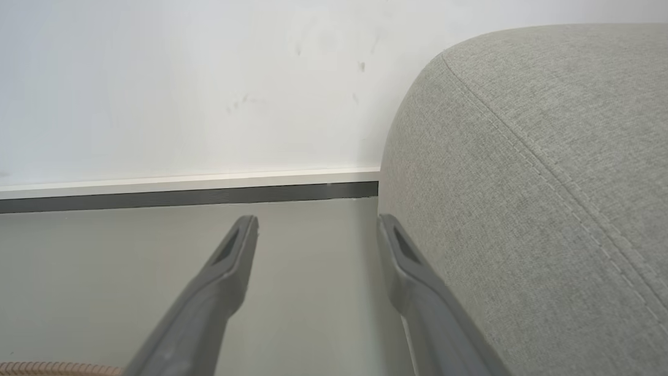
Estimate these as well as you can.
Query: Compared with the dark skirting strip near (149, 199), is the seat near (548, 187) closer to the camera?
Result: Yes
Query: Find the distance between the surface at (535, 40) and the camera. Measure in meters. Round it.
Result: About 0.24 meters
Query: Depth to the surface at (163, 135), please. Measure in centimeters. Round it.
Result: About 49 centimeters
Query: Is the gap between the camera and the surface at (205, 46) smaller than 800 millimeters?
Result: Yes
